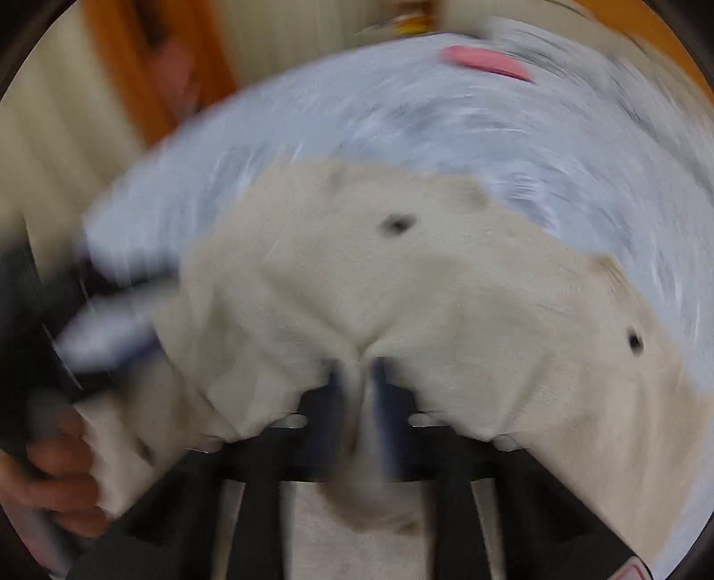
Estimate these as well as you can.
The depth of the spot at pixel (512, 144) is 27.2 centimeters.
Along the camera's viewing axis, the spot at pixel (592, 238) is 19.5 centimeters out.
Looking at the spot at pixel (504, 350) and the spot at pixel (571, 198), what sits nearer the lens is the spot at pixel (504, 350).
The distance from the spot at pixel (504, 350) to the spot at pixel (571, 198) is 21.3 centimeters.
